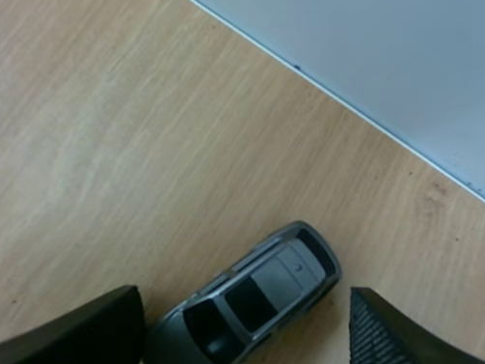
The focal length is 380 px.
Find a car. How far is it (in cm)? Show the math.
Pixel: (210, 333)
Edges: (214, 278), (264, 342)
Span in the image = √((264 − 214)² + (342 − 278)²) = 81 px
Physical span ≈ 2.4 cm
Depth = focal length × physical span / span in the image = 380 × 2.4 / 81 = 11.3 cm
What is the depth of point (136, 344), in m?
0.11
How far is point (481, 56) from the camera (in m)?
0.09
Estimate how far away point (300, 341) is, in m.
0.13
